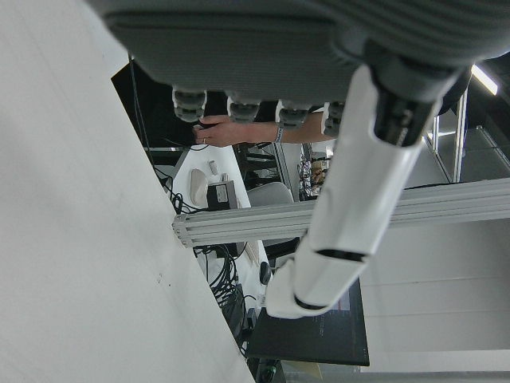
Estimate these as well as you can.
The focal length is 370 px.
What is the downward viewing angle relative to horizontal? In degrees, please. 14
